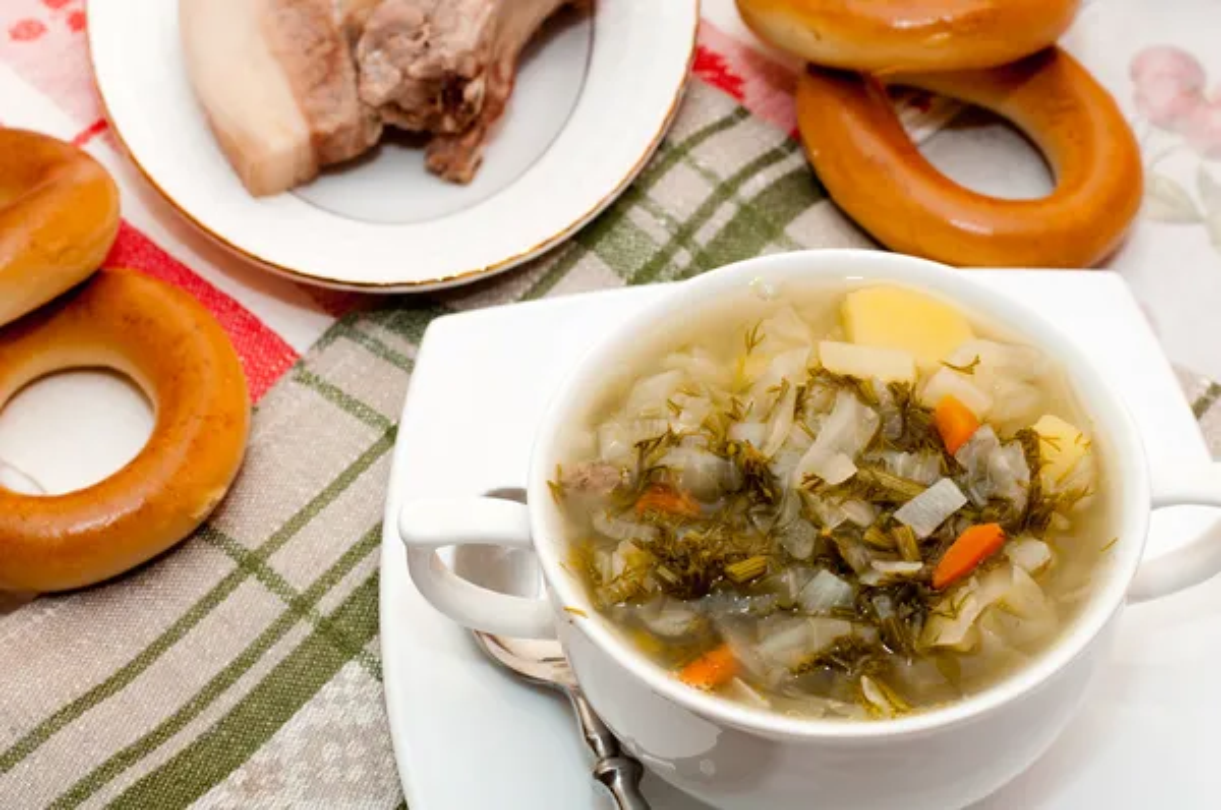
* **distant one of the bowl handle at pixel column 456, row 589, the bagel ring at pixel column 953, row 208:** bagel ring
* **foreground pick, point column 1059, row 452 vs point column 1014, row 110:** point column 1059, row 452
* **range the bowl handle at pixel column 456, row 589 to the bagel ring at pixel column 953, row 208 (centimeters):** 19.7
